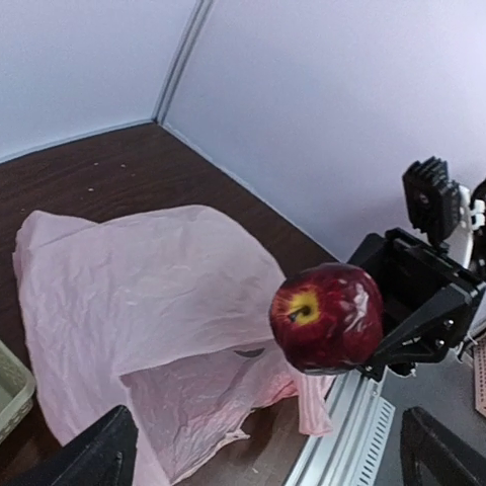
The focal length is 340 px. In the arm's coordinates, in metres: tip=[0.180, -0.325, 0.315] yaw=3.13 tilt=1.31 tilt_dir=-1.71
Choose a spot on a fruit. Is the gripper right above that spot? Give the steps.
Fruit: pixel (327, 308)
Spot straight below the gripper: below the image
Error right in the image ≈ 0.045 m
Error up in the image ≈ 0.081 m
Image right, in the arm's axes = (cos(yaw), sin(yaw)) = (cos(3.13), sin(3.13)) = (-1.000, 0.012)
Image up, in the arm's axes = (-sin(yaw), cos(yaw)) = (-0.012, -1.000)
Move = error right × image right + error up × image up = 0.045 × (-1.000, 0.012) + 0.081 × (-0.012, -1.000) = (-0.046, -0.080) m
Target = tip + move = (0.180, -0.325) + (-0.046, -0.080) = (0.134, -0.405) m
Length of the move = √((-0.046)² + (-0.080)²) = 0.092 m
Lined up (within 0.02 m)? 0.092 ≥ 0.02, so no
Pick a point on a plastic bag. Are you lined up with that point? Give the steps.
Plastic bag: pixel (145, 306)
Spot straight below the gripper: below the image
Error right in the image ≈ -0.045 m
Error up in the image ≈ 0.118 m
Image right, in the arm's axes = (cos(yaw), sin(yaw)) = (cos(3.13), sin(3.13)) = (-1.000, 0.012)
Image up, in the arm's axes = (-sin(yaw), cos(yaw)) = (-0.012, -1.000)
Move = error right × image right + error up × image up = -0.045 × (-1.000, 0.012) + 0.118 × (-0.012, -1.000) = (0.044, -0.119) m
Target = tip + move = (0.180, -0.325) + (0.044, -0.119) = (0.224, -0.444) m
Length of the move = √(0.044² + (-0.119)²) = 0.127 m
Lined up (within 0.02 m)? 0.127 ≥ 0.02, so no
